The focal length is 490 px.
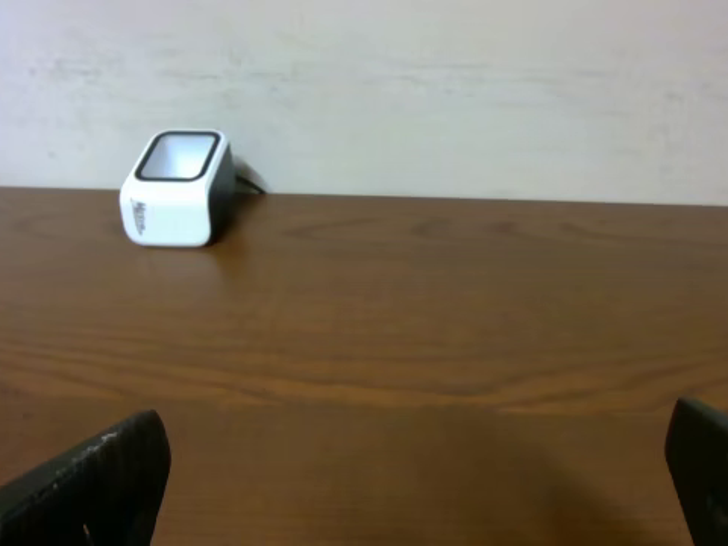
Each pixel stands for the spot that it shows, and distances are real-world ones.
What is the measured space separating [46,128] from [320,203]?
1.120 ft

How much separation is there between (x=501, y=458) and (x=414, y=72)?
1.356ft

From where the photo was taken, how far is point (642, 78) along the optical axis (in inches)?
19.86

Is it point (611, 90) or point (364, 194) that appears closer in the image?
point (611, 90)

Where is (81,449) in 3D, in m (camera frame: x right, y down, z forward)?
(-0.043, 0.027, 0.079)

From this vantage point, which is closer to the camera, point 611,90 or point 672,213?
point 611,90

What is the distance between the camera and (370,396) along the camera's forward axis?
329 mm

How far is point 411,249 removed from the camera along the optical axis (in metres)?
0.497

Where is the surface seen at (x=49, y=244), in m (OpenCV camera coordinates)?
(-0.318, -0.029, 0.526)

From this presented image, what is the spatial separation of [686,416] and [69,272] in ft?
1.694

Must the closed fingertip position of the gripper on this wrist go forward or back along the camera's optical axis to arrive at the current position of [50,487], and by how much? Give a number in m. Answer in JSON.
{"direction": "back", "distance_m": 0.026}

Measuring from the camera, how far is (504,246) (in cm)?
49.5

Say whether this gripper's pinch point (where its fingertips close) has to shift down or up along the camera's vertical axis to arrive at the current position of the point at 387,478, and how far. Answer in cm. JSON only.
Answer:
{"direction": "down", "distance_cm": 8.1}

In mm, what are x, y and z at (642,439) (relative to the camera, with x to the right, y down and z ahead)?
(171, 102, 287)

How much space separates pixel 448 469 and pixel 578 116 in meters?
0.431

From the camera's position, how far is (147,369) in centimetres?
36.1

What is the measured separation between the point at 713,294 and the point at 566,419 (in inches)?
8.86

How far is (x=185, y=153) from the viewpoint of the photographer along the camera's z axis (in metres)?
0.520

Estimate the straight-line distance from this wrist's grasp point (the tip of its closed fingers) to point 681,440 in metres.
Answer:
0.052

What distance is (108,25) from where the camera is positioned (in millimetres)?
548

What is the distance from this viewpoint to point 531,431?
0.974 ft

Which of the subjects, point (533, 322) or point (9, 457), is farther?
point (533, 322)

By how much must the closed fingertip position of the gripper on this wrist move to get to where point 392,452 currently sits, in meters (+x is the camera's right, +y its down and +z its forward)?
(0.009, 0.072, 0.195)

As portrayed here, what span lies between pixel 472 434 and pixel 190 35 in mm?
500

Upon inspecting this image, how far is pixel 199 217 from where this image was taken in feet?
1.602

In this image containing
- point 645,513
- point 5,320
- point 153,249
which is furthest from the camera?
point 153,249

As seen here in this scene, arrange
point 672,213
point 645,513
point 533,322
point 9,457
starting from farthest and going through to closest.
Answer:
point 672,213, point 533,322, point 9,457, point 645,513
